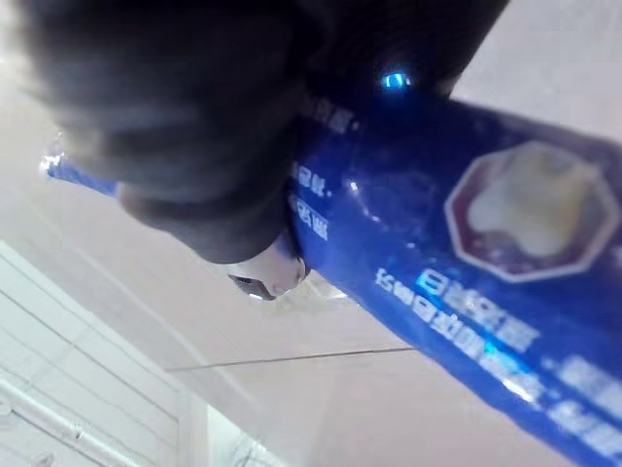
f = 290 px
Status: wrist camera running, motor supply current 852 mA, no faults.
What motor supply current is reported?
852 mA

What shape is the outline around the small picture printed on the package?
It is an octagon.

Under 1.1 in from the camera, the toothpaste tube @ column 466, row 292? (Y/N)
N.

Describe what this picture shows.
A shiny blue package with white printed characters is seen up close, partly covered by a blurry dark object, with a pale surface behind it.

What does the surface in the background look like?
pale and smooth, with a thin dark seam

